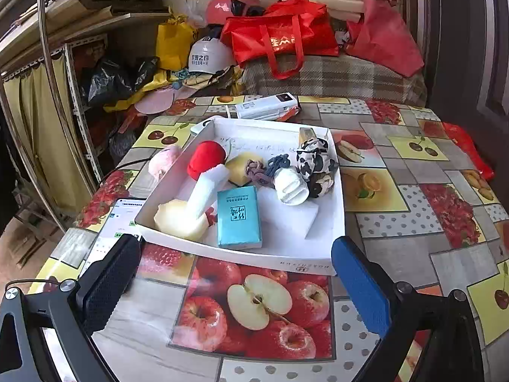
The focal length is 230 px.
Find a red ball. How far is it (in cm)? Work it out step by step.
Location: (205, 159)
Edge pixels: (186, 168), (221, 146)
Size in pixels = sqrt((221 - 186)^2 + (168 - 146)^2) = 41 px
True size ≈ 6.5 cm
Distance = focal length * true size / size in pixels = 230 * 6.5 / 41 = 36.5 cm
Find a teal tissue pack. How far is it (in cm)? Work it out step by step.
Location: (238, 217)
Edge pixels: (217, 219), (259, 216)
Size in pixels = sqrt((259 - 217)^2 + (219 - 216)^2) = 42 px
True size ≈ 5.0 cm
Distance = focal length * true size / size in pixels = 230 * 5.0 / 42 = 27.4 cm
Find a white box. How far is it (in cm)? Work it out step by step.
Location: (266, 108)
Edge pixels: (237, 117), (299, 103)
Size in pixels = sqrt((299 - 237)^2 + (117 - 103)^2) = 64 px
True size ≈ 15.2 cm
Distance = focal length * true size / size in pixels = 230 * 15.2 / 64 = 54.6 cm
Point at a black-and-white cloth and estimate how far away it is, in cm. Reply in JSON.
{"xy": [315, 162], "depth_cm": 31.8}
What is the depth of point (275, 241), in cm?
27.6
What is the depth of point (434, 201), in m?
0.296
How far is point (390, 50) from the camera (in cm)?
59.0
